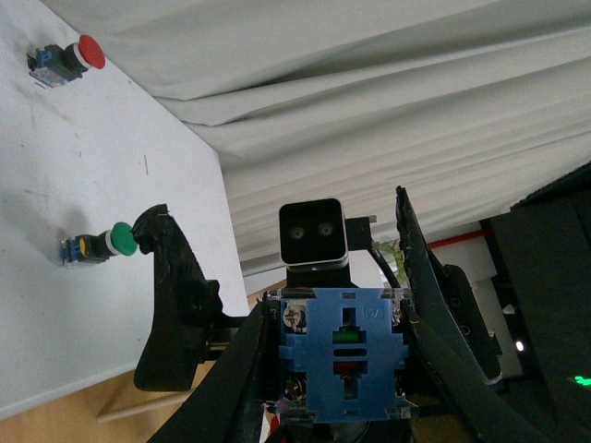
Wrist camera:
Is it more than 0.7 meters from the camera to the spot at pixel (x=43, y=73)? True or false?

False.

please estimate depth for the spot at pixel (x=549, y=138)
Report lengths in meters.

1.285 meters from the camera.

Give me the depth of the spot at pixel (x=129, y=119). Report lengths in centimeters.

Its depth is about 60.8 centimeters.

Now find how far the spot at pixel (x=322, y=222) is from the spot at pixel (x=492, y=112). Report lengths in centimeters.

It's about 90.0 centimeters.

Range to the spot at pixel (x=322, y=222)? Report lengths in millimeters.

Roughly 212 millimeters from the viewpoint.

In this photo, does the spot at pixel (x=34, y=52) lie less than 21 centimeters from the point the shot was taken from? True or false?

False.

